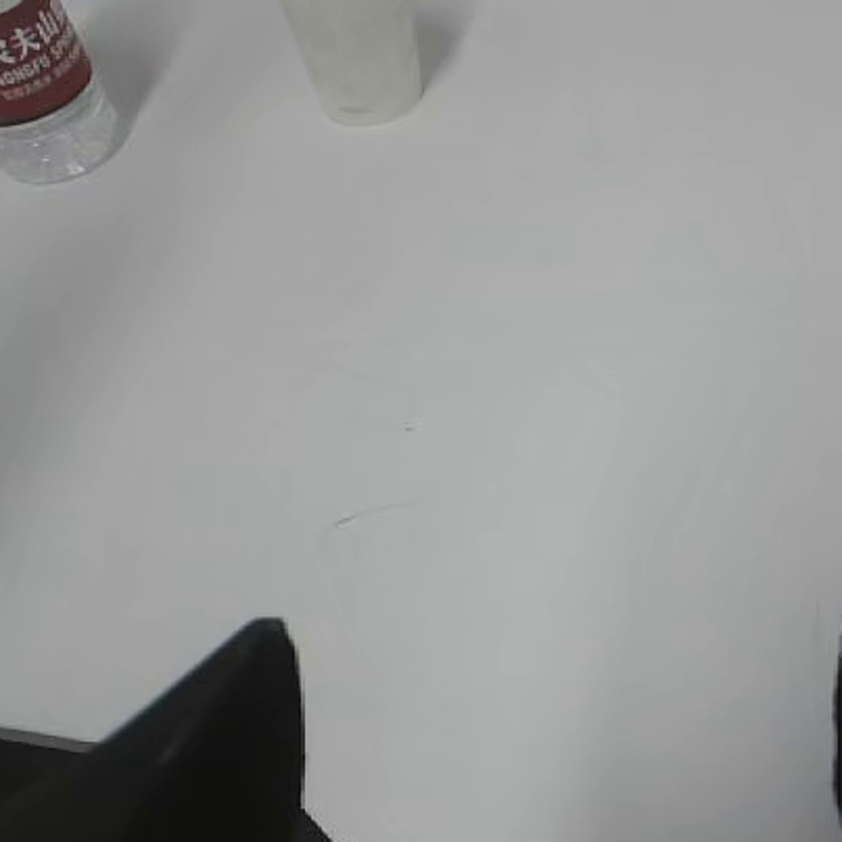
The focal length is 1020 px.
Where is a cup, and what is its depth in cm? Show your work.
Position in the image: (354, 59)
Endpoints: (303, 62), (421, 62)
Apparent size = 421 - 303 = 118 px
Real size: about 5.7 cm
Distance from the camera = focal length * real size / apparent size = 1020 * 5.7 / 118 = 49.3 cm
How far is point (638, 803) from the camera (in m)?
0.33
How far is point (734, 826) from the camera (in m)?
0.32
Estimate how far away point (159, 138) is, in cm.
51.9
